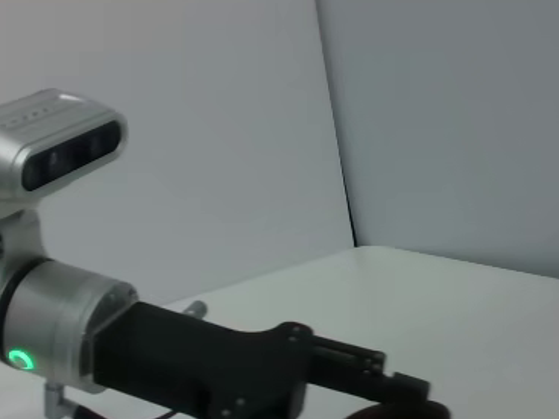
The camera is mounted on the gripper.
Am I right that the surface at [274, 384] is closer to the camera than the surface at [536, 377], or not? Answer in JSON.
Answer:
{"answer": true}
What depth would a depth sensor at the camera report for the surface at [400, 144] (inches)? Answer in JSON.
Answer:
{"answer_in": 34.7}
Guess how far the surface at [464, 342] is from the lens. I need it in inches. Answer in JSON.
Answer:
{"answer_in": 24.9}
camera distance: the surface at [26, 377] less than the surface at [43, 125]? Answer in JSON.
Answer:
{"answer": false}
